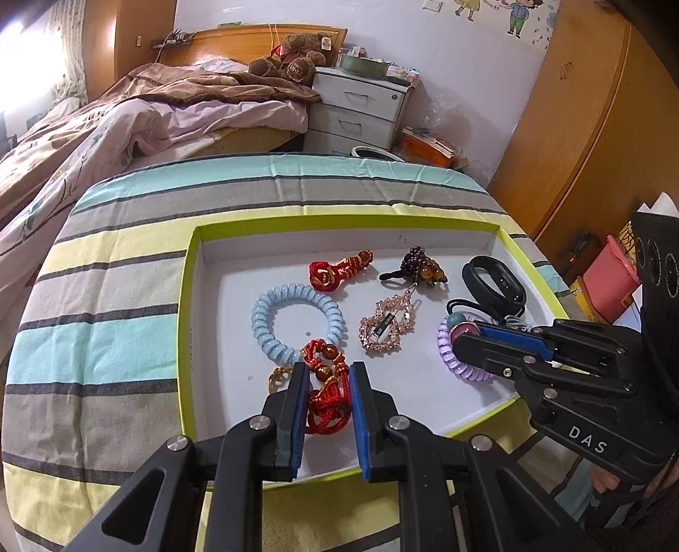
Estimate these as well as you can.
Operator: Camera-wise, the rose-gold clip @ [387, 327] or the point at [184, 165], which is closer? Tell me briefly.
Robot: The rose-gold clip @ [387, 327] is closer to the camera.
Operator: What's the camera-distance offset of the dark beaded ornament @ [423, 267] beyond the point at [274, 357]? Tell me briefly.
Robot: 0.051 m behind.
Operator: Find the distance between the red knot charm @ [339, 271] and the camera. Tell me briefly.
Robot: Depth: 0.174 m.
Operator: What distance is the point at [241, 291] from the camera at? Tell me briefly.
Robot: That's 0.166 m.
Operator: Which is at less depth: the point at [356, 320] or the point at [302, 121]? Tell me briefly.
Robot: It's the point at [356, 320].
